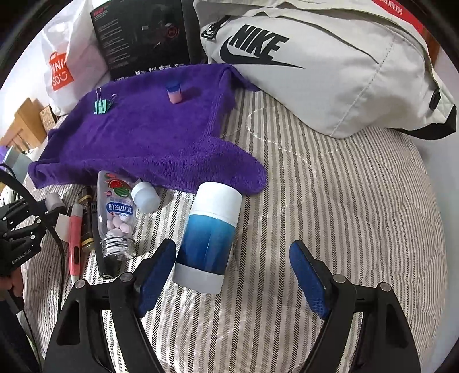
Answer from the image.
[request] To get the blue-and-white tube sharp after focusing on the green binder clip, would the focus have to move farther out?
Options: no | yes
[reply] no
[request] If the camera's near clipping plane were pushed steadily outward, which of the blue-and-white tube or the green binder clip would get clipped first?
Options: the blue-and-white tube | the green binder clip
[reply] the blue-and-white tube
[request] Splitting the picture with one vertical line so the blue-and-white tube and the green binder clip land on different sides, which side gets the blue-and-white tube: left or right?
Options: right | left
[reply] right
[request] Seen from the camera, does reaching the green binder clip from its left put the hand between the blue-and-white tube and the green binder clip?
Options: no | yes
[reply] no
[request] If this photo were rotated 180 degrees, which would then sit nearer the top edge, the green binder clip or the blue-and-white tube?
Options: the green binder clip | the blue-and-white tube
[reply] the blue-and-white tube
